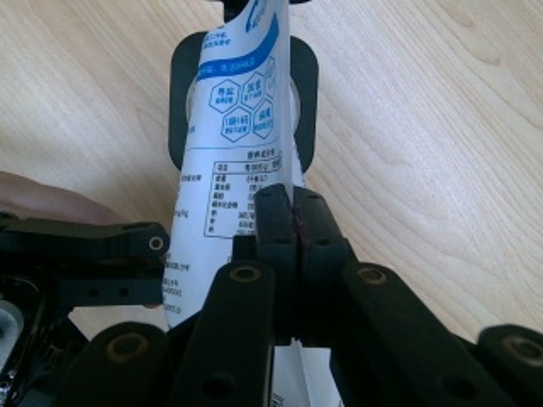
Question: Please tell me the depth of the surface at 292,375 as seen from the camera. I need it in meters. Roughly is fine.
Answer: I'd estimate 0.09 meters.

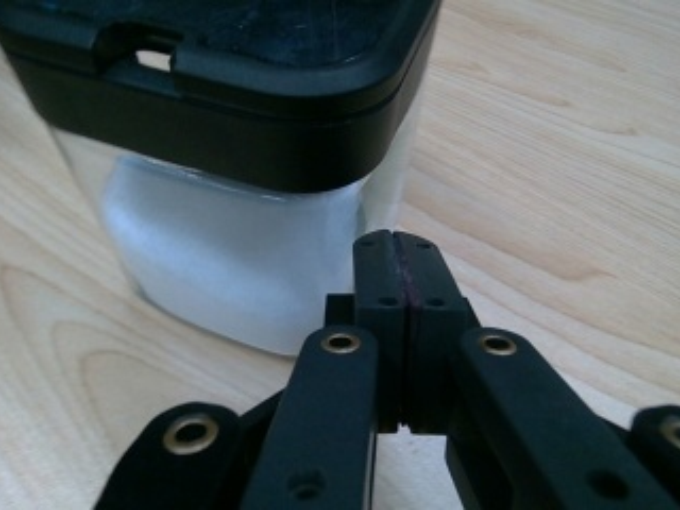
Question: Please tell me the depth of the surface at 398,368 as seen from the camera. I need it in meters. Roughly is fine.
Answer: I'd estimate 0.08 meters.

